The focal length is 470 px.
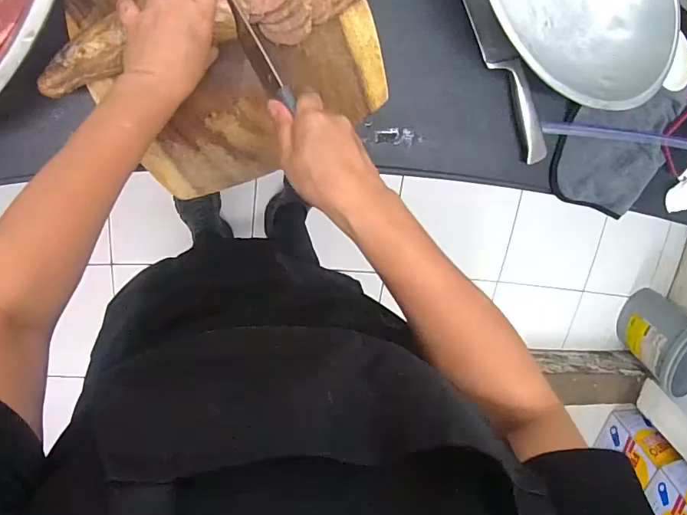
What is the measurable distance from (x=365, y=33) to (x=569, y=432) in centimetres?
41.6

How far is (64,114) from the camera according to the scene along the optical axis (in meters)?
0.434

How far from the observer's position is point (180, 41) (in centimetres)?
34.3

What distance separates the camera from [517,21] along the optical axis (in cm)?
50.3

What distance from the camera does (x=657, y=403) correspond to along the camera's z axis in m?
1.533

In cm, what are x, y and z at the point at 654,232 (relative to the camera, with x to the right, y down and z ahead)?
(132.7, -17.0, 169.4)

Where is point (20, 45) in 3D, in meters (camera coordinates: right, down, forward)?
(-0.247, -0.187, 0.286)

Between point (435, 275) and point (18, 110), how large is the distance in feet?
1.550

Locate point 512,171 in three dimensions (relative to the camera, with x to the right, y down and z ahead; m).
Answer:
(0.214, -0.115, 0.570)

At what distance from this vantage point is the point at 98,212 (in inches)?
11.87

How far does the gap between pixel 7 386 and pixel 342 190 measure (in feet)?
0.853

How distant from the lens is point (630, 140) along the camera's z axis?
57.2cm

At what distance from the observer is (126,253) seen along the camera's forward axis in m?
1.252

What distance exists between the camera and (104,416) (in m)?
0.194

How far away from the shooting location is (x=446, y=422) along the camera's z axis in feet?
0.652
